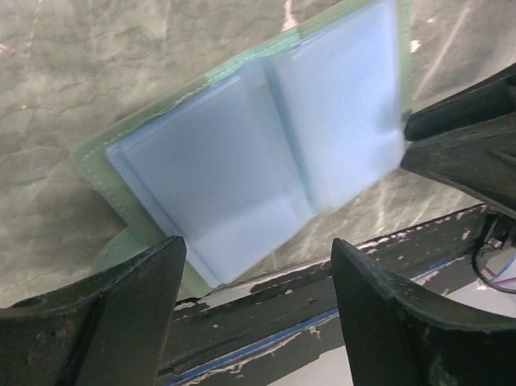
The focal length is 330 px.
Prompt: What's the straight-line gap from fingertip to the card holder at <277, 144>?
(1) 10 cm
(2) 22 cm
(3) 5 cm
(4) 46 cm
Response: 3

